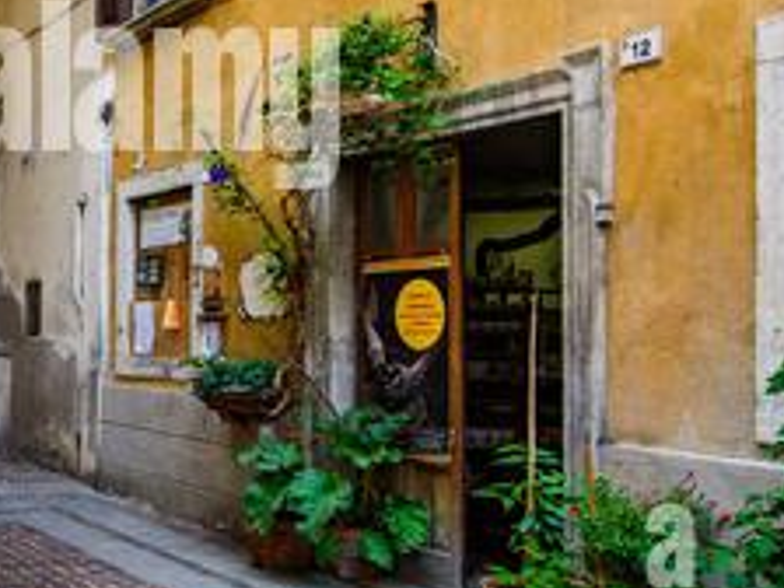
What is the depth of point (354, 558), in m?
9.180
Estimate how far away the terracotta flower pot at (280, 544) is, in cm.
940.6
